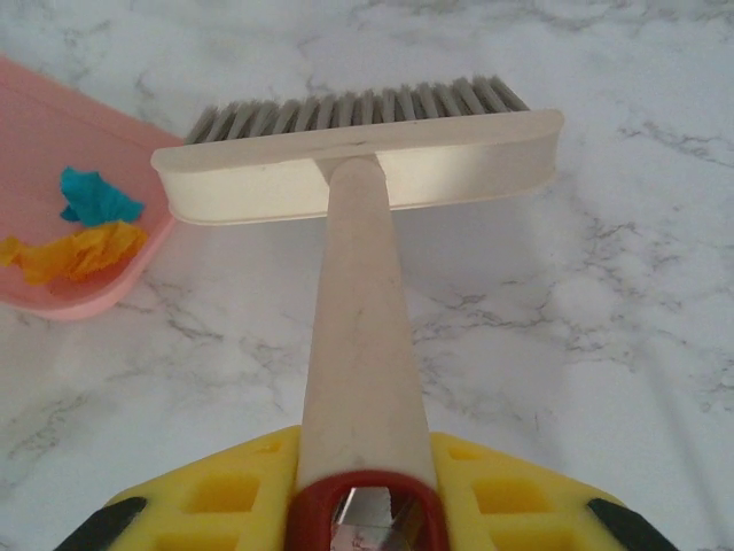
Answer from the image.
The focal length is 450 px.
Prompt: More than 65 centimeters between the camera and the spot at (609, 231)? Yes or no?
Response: No.

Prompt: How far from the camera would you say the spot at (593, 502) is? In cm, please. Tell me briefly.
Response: The spot at (593, 502) has a depth from the camera of 6.4 centimeters.

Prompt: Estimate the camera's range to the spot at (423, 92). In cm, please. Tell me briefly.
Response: The camera sees the spot at (423, 92) at a depth of 20.5 centimeters.

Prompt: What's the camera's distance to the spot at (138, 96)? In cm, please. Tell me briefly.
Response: The spot at (138, 96) is at a depth of 26.7 centimeters.

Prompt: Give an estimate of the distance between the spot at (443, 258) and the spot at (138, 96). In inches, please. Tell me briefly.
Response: The estimated distance from the spot at (138, 96) to the spot at (443, 258) is 8.1 inches.

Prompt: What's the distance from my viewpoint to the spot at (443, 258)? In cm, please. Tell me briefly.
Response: Relative to the camera, the spot at (443, 258) sits at a depth of 26.6 centimeters.

